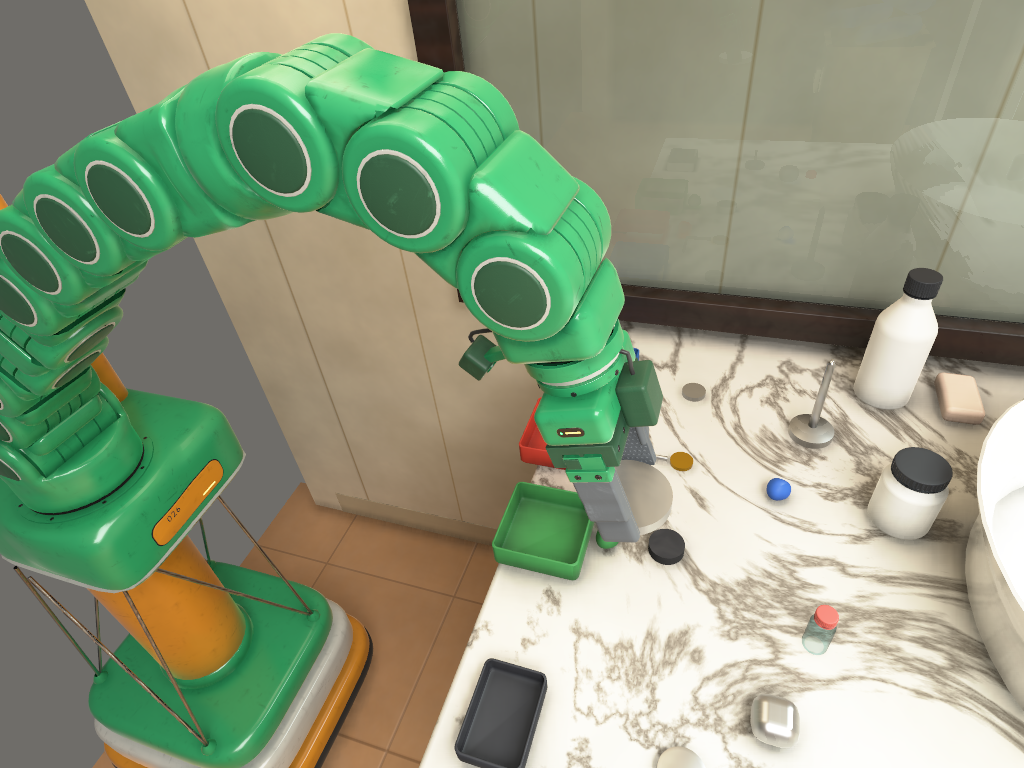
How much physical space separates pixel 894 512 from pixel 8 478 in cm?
113.8

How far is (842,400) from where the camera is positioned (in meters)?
0.969

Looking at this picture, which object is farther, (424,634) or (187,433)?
(424,634)

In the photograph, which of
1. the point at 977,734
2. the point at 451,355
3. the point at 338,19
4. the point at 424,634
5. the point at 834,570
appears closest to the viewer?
the point at 977,734

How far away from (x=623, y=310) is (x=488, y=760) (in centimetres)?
73.8

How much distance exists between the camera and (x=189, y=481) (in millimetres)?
1004

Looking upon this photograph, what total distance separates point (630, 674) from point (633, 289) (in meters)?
0.648

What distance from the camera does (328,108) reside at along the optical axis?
0.336m

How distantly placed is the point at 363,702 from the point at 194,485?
0.807m

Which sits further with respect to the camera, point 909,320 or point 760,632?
point 909,320

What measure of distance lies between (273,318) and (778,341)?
109.5 cm

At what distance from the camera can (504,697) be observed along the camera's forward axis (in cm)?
67.6

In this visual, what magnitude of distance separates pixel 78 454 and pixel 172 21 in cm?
73.8

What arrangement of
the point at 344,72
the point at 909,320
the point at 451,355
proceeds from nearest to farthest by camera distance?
the point at 344,72 → the point at 909,320 → the point at 451,355

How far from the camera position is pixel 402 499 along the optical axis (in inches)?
71.88

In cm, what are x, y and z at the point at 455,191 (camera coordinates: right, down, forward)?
(-3.0, -10.1, 33.3)

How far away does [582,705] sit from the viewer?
0.667m

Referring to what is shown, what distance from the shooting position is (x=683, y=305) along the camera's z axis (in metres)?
1.079

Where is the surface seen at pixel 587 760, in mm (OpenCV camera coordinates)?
(74, 371, 627)

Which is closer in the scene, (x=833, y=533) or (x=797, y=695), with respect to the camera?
(x=797, y=695)

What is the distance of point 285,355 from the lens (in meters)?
1.568

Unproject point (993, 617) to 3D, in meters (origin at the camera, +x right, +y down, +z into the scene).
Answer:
(0.499, 0.242, 0.659)

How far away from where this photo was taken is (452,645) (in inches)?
63.65
